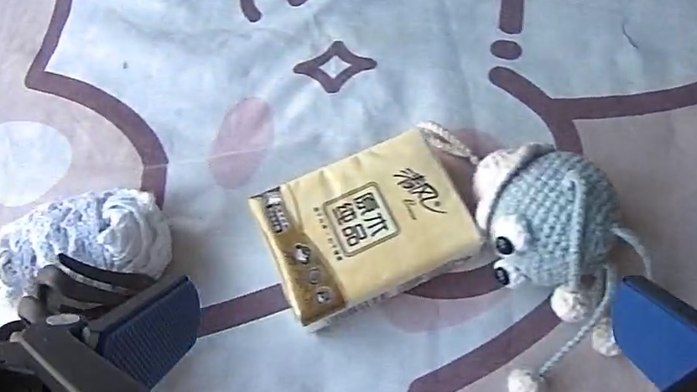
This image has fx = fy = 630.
If you packed items into a bag while scanning the picture left to right, would the grey knitted toy @ (548, 214) go in after the yellow tissue pack @ (376, 222)?
A) yes
B) no
A)
Which side of the grey knitted toy @ (548, 214) do I nudge, left or right, so it ends up closer to the middle of the image?
A) left
B) right
B)
